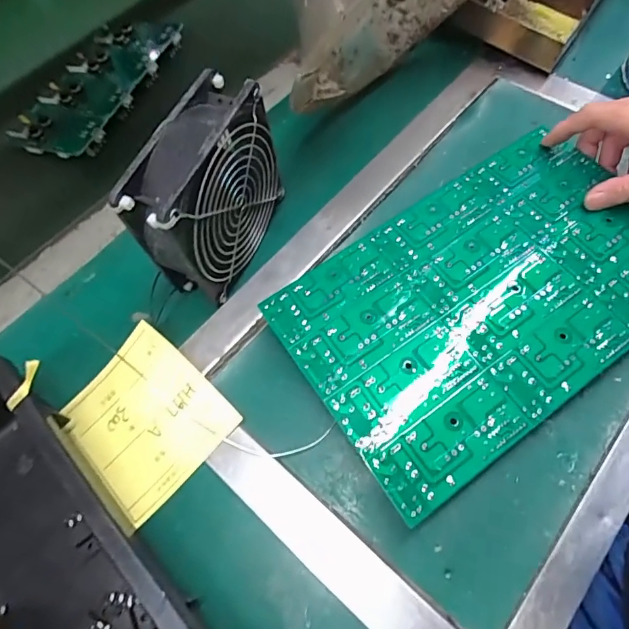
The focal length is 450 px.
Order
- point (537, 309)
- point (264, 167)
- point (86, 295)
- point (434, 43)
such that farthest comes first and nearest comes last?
point (434, 43)
point (86, 295)
point (264, 167)
point (537, 309)

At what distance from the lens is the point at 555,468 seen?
286 mm

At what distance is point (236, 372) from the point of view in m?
0.34

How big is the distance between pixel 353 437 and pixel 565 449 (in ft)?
0.46

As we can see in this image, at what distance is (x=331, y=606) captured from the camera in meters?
0.27

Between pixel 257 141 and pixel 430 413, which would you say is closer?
pixel 430 413

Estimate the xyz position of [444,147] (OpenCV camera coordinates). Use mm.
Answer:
(119, -152, 401)

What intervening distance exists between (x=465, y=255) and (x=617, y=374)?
132mm

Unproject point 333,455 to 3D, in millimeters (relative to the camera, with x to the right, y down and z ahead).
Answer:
(14, 93, 307)

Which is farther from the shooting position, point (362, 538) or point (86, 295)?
point (86, 295)

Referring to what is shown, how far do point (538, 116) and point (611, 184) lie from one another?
0.13m

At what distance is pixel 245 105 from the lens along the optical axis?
0.943ft

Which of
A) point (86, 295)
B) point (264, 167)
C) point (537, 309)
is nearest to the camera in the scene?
point (537, 309)

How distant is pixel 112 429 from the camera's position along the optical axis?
1.088 feet

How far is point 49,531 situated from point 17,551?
0.02 meters

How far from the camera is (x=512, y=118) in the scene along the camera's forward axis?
402 mm

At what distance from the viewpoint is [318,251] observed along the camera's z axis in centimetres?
36.8

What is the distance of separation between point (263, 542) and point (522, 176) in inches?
12.87

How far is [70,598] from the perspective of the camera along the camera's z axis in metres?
0.29

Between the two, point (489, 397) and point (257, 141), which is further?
point (257, 141)

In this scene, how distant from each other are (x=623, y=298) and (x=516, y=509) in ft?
0.52

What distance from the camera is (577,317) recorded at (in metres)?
0.30

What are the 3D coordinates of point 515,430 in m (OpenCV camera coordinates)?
(0.124, 0.071, 0.274)
